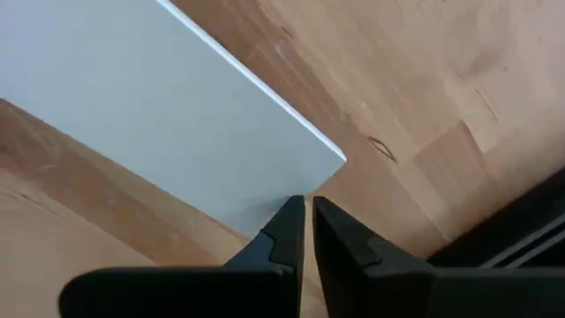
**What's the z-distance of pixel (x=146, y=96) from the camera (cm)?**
8.6cm.

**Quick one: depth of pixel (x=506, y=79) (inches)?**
Approximately 5.5in.

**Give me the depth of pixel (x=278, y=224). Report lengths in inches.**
It's about 3.1in away.

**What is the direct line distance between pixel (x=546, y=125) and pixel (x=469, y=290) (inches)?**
About 6.8in apart.

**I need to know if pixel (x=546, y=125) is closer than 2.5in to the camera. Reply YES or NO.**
NO

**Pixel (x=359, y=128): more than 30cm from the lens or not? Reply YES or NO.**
NO

